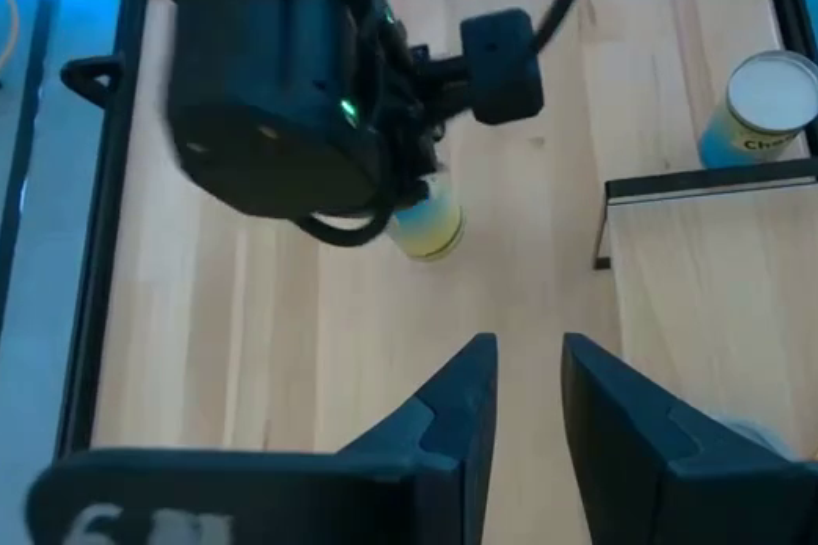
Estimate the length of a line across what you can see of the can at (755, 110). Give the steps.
Actual size ≈ 6.3 cm
Endpoints: (729, 85), (789, 142)
Size in the image = sqrt((789 - 729)^2 + (142 - 85)^2) = 83 px
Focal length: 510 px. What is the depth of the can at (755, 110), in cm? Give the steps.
Distance from the camera = focal length * actual size / size in the image = 510 * 6.3 / 83 = 38.7 cm
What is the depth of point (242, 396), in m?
0.493
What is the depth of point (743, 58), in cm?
49.5
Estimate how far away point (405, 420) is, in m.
0.067
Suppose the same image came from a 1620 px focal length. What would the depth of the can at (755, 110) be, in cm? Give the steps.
Distance from the camera = focal length * actual size / size in the image = 1620 * 6.3 / 83 = 123.0 cm
